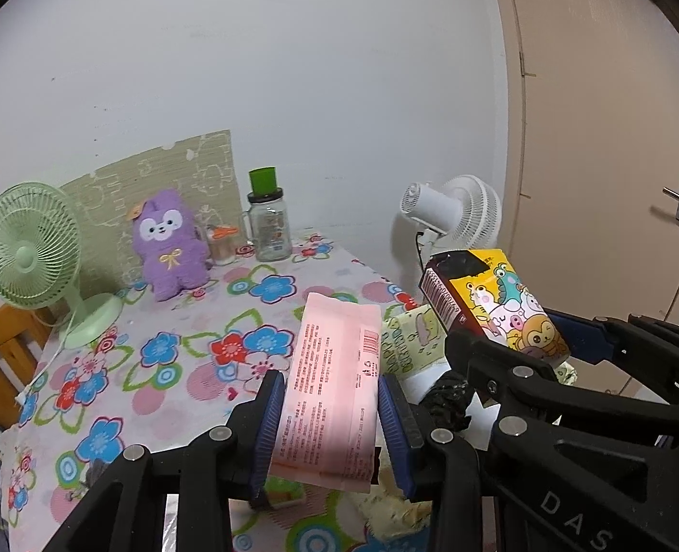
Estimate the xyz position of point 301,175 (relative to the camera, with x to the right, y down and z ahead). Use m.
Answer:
(-0.093, -0.251, 0.705)

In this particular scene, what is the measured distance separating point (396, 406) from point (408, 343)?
0.642 feet

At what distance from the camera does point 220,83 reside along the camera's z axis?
510 mm

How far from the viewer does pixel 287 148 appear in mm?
658

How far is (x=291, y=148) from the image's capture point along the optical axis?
0.662m

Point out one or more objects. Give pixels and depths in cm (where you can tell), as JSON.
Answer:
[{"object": "bin", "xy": [402, 341], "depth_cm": 27.4}, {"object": "pink tissue pack", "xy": [334, 385], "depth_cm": 11.4}, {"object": "green lid", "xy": [264, 181], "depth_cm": 53.3}, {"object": "purple plush toy", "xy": [171, 243], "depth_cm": 49.7}, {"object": "green desk fan", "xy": [32, 264]}, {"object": "yellow pack", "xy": [498, 303], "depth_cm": 12.1}]

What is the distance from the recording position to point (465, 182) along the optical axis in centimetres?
76.8

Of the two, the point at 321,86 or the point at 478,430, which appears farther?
the point at 321,86

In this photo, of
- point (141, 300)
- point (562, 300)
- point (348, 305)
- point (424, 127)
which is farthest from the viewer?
point (562, 300)

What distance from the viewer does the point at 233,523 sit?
0.585ft

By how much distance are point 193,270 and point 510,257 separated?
123.6 centimetres

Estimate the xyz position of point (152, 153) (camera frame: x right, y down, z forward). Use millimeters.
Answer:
(-393, -273, 501)

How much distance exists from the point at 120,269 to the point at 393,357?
63.3 cm

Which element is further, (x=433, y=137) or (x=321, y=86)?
(x=433, y=137)

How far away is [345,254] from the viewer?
60.7 centimetres

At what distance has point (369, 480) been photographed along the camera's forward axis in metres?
0.088

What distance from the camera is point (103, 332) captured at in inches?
16.53

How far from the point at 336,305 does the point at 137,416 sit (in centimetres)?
32.1
